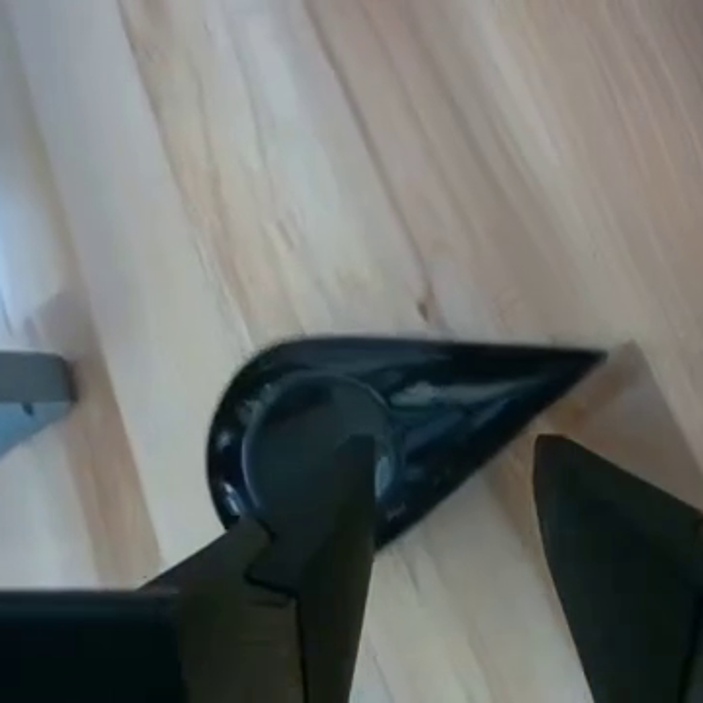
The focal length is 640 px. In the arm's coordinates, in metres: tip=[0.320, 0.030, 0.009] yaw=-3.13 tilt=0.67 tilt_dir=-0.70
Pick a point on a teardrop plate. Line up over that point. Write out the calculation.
Teardrop plate: pixel (395, 434)
Where the gripper would land: (484, 463)
Error right in the picture: about -0.017 m
Error up in the picture: about 0.005 m
Picture right, in the arm's axes = (cos(yaw), sin(yaw)) = (cos(-3.13), sin(-3.13)) = (-1.000, -0.012)
Picture up, in the arm's axes = (-sin(yaw), cos(yaw)) = (0.012, -1.000)
Move = error right * picture right + error up * picture up = -0.017 * (-1.000, -0.012) + 0.005 * (0.012, -1.000) = (0.017, -0.005) m
Goal = tip + move = (0.320, 0.030) + (0.017, -0.005) = (0.337, 0.025) m
Distance to move = sqrt(0.017^2 + (-0.005)^2) = 0.018 m
Lined up before the move (within 0.02 m)? 0.018 < 0.02, so yes
